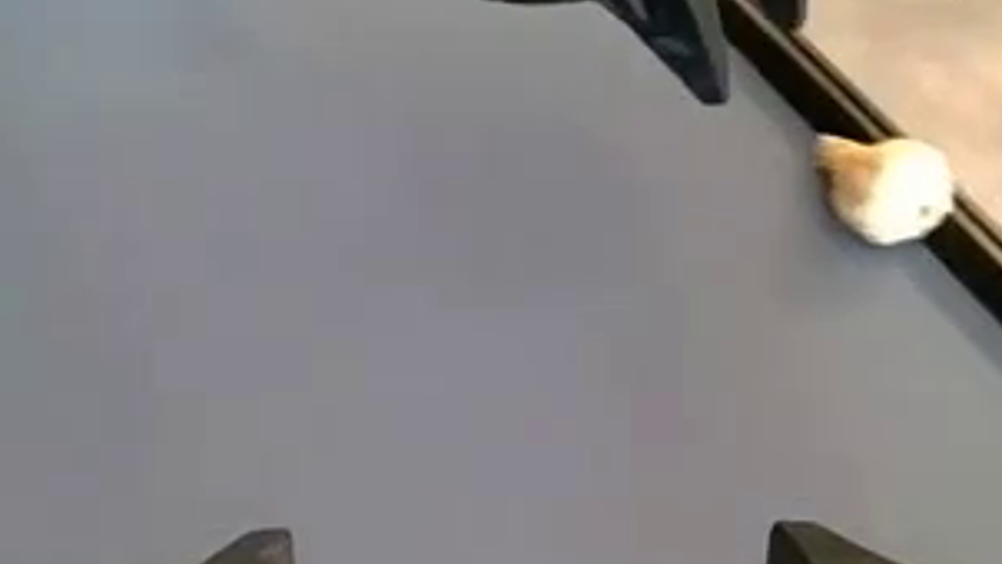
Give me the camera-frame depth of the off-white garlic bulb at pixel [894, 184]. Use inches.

Estimated at 17.5 in.

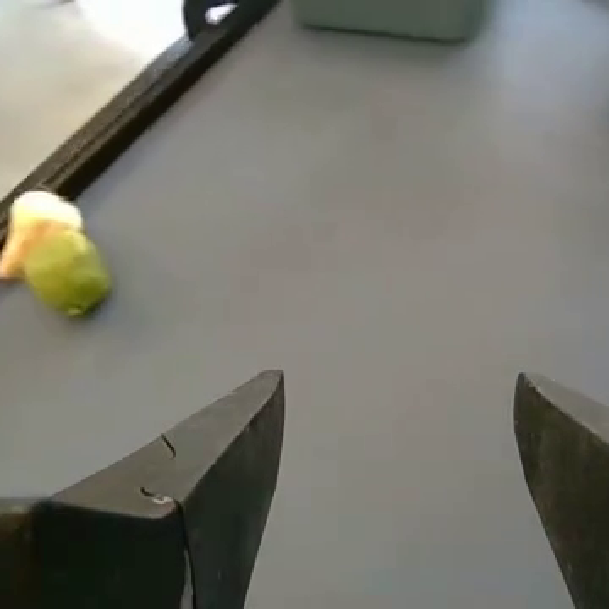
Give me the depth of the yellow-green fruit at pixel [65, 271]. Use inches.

Estimated at 13.0 in.

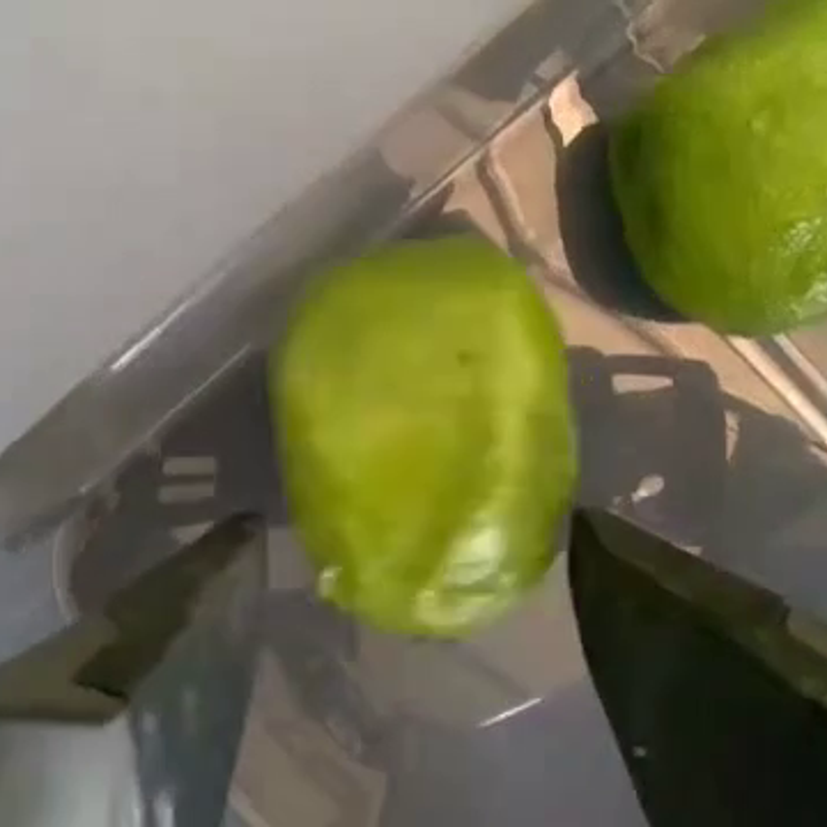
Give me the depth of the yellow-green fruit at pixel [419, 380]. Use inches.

Estimated at 3.9 in.

